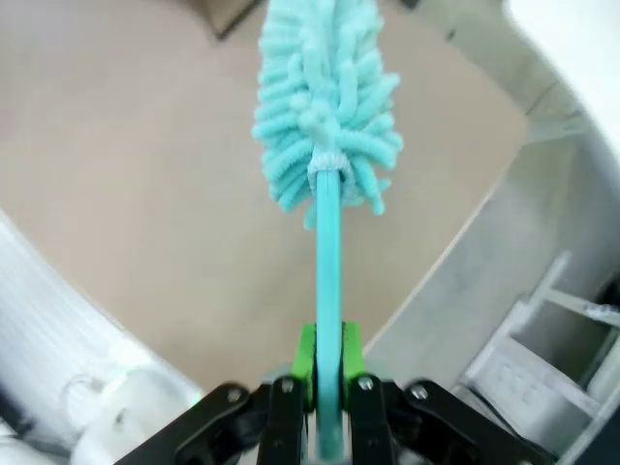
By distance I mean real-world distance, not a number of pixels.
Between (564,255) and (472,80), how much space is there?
1.461 metres

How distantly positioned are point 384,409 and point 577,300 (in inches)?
58.47

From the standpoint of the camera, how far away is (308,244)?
421mm

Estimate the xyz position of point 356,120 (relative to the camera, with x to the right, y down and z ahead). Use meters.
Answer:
(0.020, -0.050, 0.140)

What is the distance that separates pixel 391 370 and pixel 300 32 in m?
1.461

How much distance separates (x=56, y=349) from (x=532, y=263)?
1.774m

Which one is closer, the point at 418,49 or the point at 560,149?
the point at 418,49

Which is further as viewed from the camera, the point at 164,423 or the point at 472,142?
the point at 164,423

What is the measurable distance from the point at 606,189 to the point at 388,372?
60.71 inches

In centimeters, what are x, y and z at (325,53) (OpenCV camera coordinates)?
(0.7, -8.2, 13.8)

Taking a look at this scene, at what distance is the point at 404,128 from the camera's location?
1.356ft

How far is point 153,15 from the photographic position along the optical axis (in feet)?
1.244

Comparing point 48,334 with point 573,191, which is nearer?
point 48,334

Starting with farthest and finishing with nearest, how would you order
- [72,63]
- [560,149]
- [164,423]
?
[560,149]
[164,423]
[72,63]

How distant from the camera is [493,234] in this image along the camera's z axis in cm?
136.8

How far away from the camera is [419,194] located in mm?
423

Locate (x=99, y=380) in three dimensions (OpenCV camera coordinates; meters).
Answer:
(-0.406, 0.271, 0.554)

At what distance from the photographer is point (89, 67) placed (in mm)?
381

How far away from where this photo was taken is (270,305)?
1.400 feet

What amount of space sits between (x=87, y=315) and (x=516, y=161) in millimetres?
1625

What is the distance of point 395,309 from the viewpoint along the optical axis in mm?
437

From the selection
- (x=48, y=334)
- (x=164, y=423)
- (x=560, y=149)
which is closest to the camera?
(x=164, y=423)

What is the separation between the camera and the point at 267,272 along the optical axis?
0.422 metres
